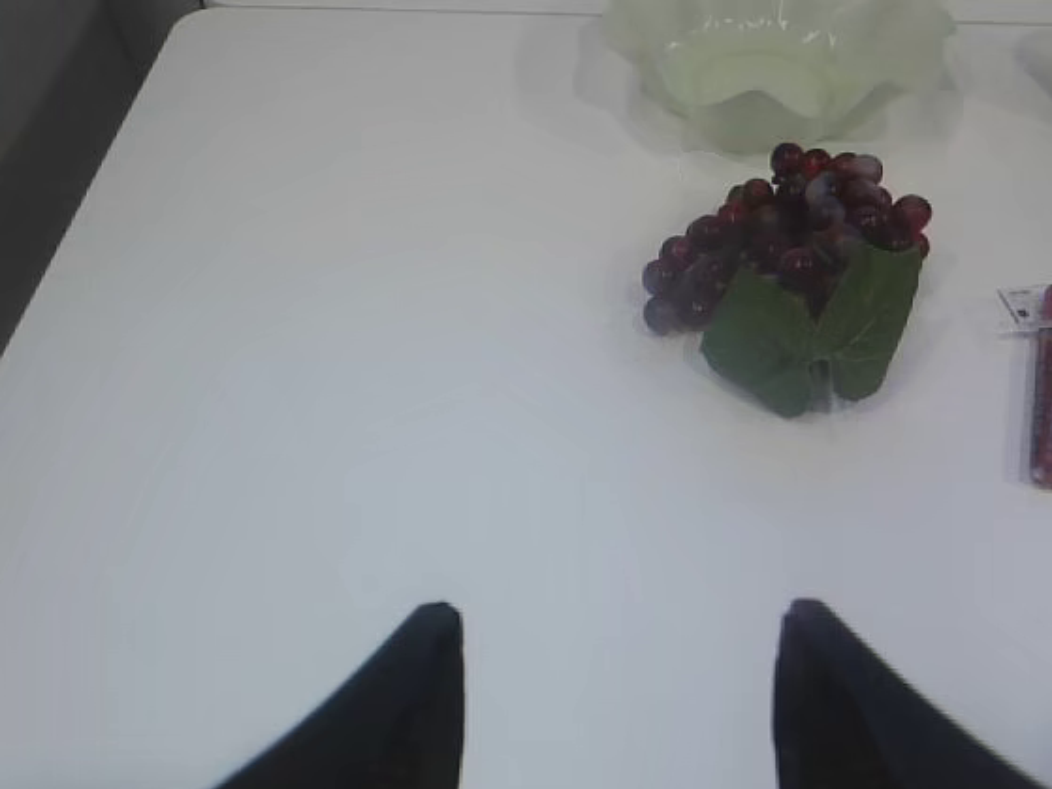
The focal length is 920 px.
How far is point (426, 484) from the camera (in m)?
0.417
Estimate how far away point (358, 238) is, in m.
0.516
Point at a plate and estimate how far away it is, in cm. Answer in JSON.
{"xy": [776, 57], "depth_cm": 63.7}
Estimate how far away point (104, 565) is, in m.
0.389
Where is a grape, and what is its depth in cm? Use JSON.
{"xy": [791, 234], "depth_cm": 47.6}
